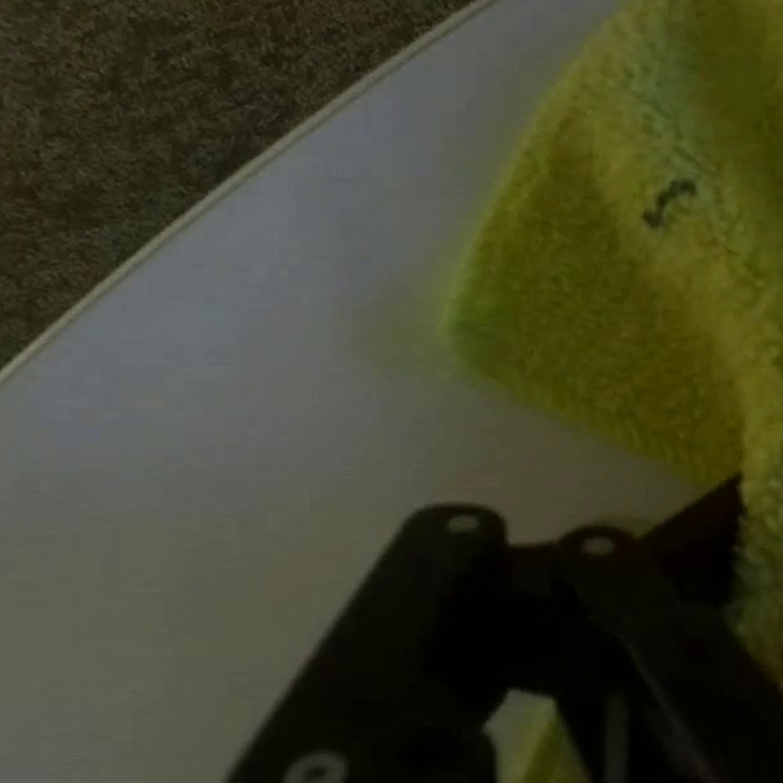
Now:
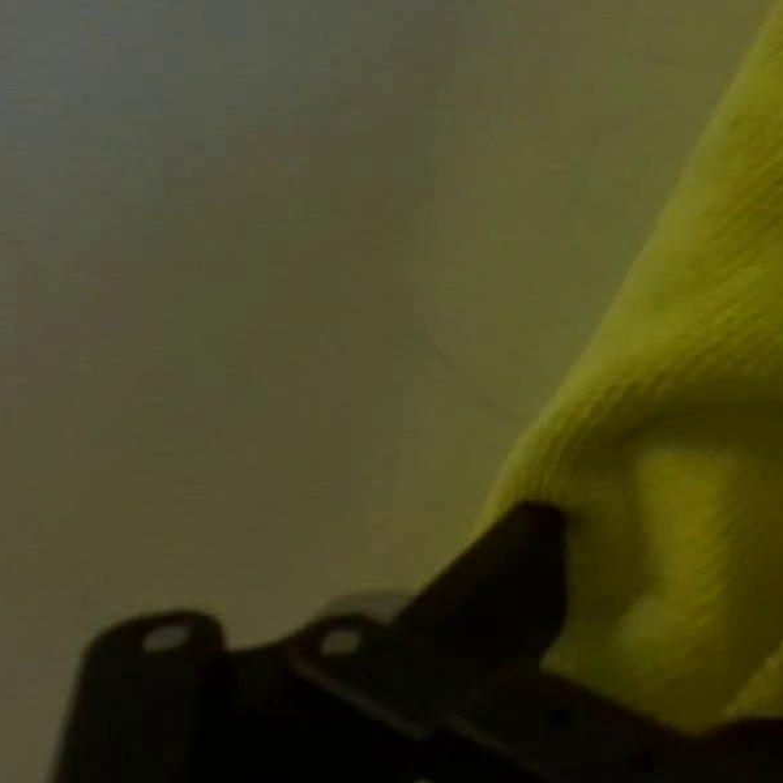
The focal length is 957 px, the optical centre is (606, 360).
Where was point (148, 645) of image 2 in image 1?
on the gripper
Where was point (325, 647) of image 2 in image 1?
on the gripper
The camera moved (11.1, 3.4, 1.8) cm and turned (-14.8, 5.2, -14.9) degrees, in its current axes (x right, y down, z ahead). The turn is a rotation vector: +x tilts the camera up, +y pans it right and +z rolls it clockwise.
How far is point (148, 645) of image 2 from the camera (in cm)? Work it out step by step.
In image 1: it moves with the camera, so can't triangulate
Estimated depth ≈ 9.9 cm
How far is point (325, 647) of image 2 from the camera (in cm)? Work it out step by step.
In image 1: it moves with the camera, so can't triangulate
Estimated depth ≈ 10.0 cm
